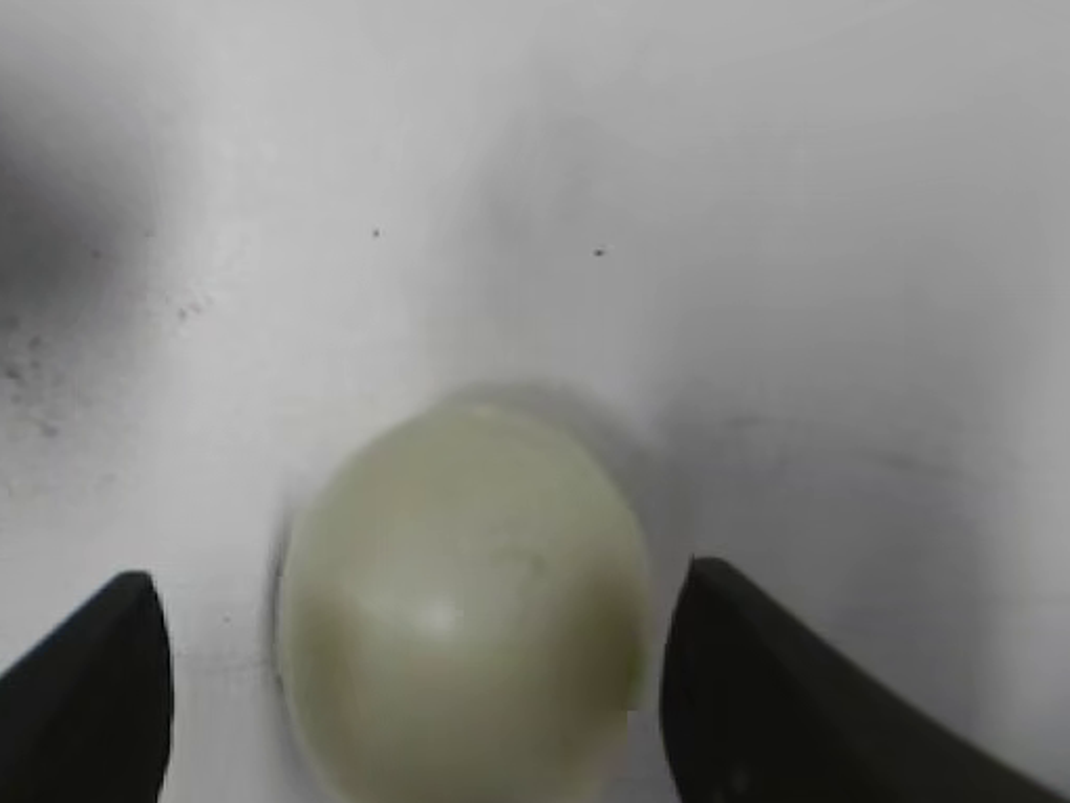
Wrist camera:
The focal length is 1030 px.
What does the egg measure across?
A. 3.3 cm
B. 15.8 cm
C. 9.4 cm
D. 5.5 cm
D

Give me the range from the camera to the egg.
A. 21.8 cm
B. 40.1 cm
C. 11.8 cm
C

